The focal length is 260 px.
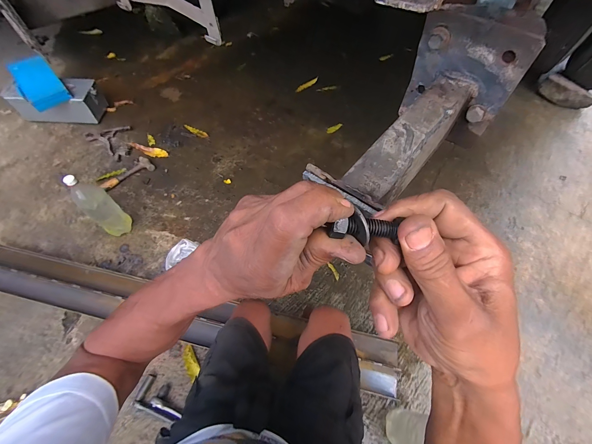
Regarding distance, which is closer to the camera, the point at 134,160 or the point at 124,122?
the point at 134,160

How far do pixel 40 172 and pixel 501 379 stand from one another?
1529mm

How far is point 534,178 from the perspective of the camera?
1199 mm

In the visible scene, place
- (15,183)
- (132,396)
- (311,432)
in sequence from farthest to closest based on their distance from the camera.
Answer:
(15,183), (132,396), (311,432)

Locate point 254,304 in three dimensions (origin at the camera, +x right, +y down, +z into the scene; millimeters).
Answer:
(-120, 238, 760)

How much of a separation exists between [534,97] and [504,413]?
2031 millimetres

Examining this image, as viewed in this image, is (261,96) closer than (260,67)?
Yes

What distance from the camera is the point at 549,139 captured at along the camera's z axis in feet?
4.425

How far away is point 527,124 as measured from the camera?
141.2 centimetres

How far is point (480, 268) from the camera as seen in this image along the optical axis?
155 mm

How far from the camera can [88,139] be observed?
1188 millimetres

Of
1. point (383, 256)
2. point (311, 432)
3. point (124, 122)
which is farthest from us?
point (124, 122)

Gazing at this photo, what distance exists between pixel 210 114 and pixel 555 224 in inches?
63.69

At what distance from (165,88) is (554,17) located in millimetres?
2005

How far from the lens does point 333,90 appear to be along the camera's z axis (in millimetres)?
1497

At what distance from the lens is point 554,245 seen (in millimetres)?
1031

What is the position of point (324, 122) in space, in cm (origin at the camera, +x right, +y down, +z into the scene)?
(14.8, -52.4, 138.6)

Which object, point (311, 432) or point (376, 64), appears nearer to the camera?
point (311, 432)

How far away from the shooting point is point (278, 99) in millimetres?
1428

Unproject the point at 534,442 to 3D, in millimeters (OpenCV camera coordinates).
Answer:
(631, 584, 697)

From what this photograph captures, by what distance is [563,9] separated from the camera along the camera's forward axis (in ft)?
4.134

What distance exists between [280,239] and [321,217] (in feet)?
0.078

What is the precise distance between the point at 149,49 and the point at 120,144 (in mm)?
801
